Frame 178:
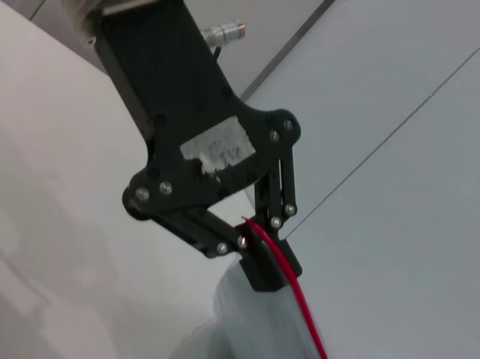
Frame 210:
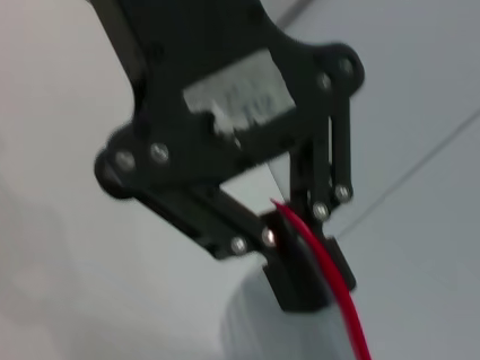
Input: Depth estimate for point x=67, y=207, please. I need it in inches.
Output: 12.1 inches.
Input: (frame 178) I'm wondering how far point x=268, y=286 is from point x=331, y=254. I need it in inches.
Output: 14.4 inches.
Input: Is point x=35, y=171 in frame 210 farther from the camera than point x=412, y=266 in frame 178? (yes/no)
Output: No.
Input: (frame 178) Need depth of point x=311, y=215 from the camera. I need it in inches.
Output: 22.7 inches.
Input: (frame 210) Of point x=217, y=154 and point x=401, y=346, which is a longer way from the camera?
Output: Point x=401, y=346.
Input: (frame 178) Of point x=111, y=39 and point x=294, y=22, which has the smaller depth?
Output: Point x=111, y=39.
